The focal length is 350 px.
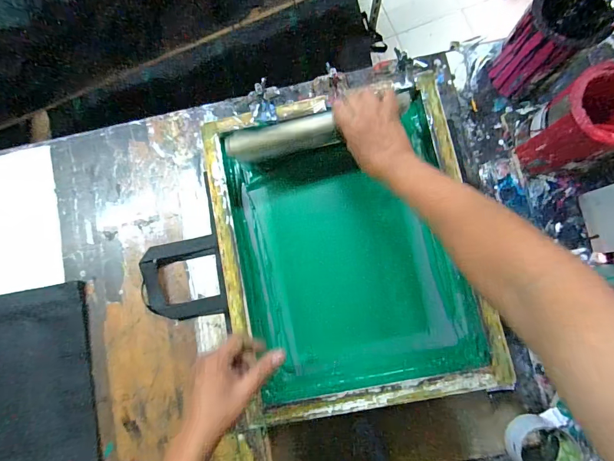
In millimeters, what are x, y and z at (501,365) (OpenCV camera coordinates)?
(285, 199, 513)

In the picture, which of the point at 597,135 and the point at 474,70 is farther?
the point at 474,70

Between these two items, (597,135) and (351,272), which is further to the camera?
(351,272)

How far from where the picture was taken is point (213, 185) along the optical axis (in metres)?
0.588

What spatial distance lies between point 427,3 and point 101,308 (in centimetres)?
174.2

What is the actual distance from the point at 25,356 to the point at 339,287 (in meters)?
0.573

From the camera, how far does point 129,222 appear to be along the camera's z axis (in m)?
0.637

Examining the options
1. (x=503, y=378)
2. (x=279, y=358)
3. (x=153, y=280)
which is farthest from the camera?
(x=153, y=280)

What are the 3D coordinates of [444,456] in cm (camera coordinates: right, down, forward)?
(21.5, 35.5, 55.0)

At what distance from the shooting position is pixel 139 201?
644mm

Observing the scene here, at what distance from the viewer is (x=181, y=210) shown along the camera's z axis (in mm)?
637

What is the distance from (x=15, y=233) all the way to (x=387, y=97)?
115.0 centimetres

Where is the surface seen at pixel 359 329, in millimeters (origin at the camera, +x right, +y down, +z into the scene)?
(88, 165, 583)

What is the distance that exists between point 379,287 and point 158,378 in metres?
0.403

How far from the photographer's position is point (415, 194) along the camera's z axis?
1.423ft

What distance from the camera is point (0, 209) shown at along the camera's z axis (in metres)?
1.021

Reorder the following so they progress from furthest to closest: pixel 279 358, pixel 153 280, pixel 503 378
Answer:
pixel 153 280 → pixel 503 378 → pixel 279 358

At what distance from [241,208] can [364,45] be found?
48.23 inches

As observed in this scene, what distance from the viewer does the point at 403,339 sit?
57.2 cm

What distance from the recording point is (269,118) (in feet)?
1.935

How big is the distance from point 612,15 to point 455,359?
0.521m

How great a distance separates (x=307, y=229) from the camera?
604mm

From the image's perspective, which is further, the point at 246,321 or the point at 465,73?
the point at 465,73
